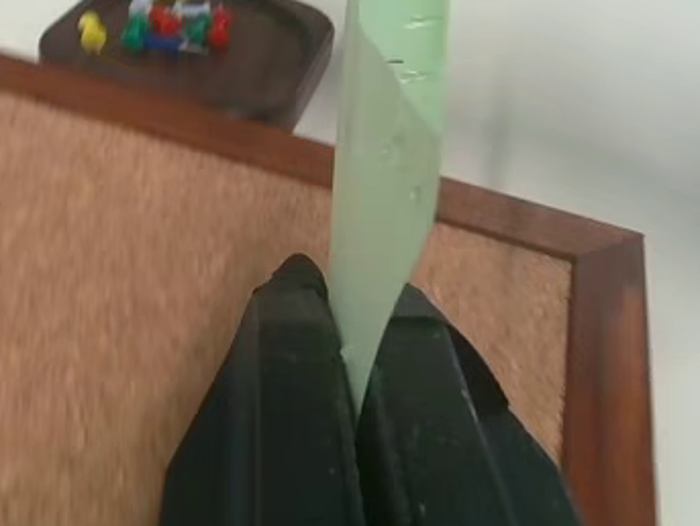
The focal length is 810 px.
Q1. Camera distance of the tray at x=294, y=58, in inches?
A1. 10.9 inches.

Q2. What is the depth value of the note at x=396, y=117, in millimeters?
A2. The depth is 74 millimeters.

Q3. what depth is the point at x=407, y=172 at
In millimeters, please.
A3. Its depth is about 74 millimeters.

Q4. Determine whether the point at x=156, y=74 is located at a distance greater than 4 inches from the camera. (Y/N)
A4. Y.

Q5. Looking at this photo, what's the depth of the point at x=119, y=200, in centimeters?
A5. 19.7 centimeters, roughly.

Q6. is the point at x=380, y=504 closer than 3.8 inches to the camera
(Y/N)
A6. Y.

